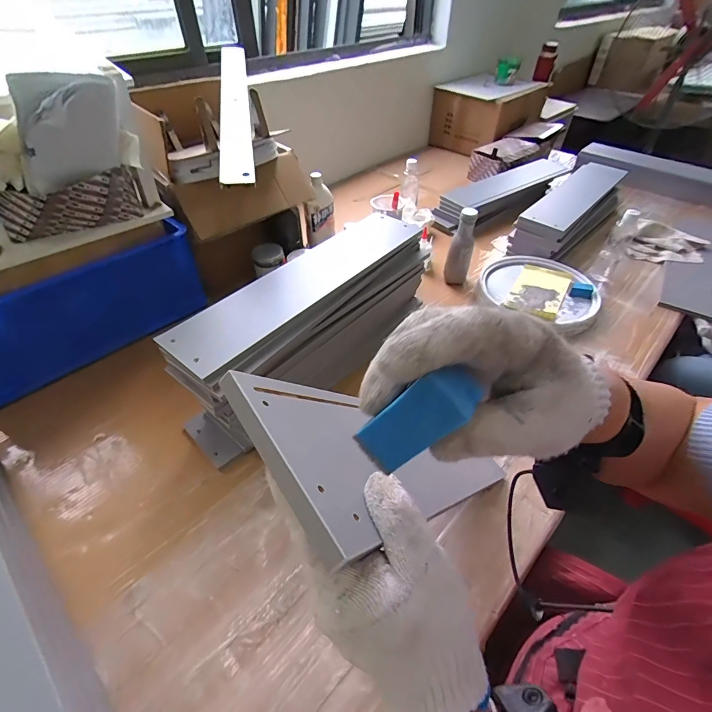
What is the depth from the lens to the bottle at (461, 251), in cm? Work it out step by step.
Edges: (471, 207), (451, 286)
True span parallel to the image plane: about 21.1 cm
Apparent span = sqrt((471 - 451)^2 + (286 - 207)^2) = 81 px
Focal length: about 380 px
Distance = focal length * true span / apparent span = 380 * 21.1 / 81 = 99.0 cm
